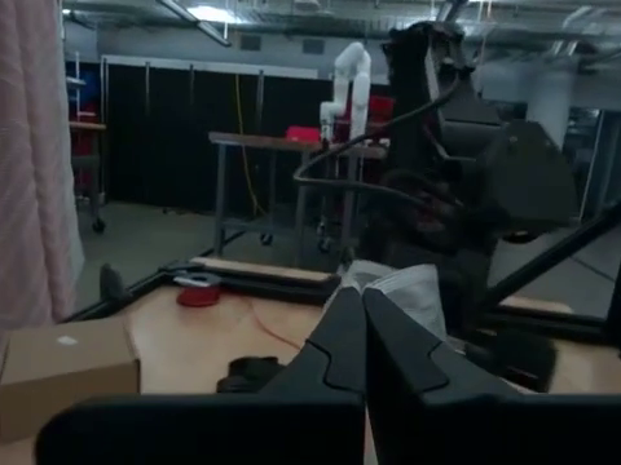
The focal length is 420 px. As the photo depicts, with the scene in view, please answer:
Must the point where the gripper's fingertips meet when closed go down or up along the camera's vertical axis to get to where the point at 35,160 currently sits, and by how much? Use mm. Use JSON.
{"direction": "up", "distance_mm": 221}

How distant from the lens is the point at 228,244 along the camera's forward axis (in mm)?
3690

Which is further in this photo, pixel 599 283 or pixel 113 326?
pixel 599 283

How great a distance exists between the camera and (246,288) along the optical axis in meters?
0.692

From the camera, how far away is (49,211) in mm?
1241

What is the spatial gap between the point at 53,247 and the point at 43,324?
0.752 feet

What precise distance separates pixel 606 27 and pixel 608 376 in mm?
4917

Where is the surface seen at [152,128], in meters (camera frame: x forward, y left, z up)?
(4.827, 1.804, 1.187)

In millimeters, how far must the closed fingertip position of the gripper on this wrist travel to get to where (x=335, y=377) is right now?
48

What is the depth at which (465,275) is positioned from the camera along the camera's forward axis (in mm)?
290

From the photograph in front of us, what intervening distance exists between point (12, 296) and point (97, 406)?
4.495 feet

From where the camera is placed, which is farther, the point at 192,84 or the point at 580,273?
the point at 192,84

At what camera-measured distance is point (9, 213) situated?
3.690 feet

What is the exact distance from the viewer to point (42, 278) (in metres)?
1.200

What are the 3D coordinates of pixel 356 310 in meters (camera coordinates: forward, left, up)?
(0.090, -0.010, -0.017)

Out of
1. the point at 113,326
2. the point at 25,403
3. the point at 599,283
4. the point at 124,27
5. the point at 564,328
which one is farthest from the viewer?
the point at 124,27

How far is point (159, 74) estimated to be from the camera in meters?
4.765

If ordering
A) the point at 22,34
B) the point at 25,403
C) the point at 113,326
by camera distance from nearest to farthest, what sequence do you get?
the point at 25,403
the point at 113,326
the point at 22,34

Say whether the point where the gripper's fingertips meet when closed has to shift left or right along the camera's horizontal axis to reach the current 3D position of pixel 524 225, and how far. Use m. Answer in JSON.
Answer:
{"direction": "right", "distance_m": 0.127}

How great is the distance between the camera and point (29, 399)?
33.3cm

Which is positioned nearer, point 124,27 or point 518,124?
point 518,124

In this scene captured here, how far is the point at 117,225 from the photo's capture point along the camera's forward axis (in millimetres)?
4186

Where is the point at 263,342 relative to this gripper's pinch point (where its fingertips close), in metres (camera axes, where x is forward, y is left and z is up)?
(0.422, 0.073, -0.120)

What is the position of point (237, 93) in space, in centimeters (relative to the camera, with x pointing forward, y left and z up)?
(464.6, 80.3, 153.1)

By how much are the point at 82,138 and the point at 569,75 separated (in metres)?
5.091

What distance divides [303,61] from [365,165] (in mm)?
2772

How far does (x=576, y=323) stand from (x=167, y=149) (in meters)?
4.794
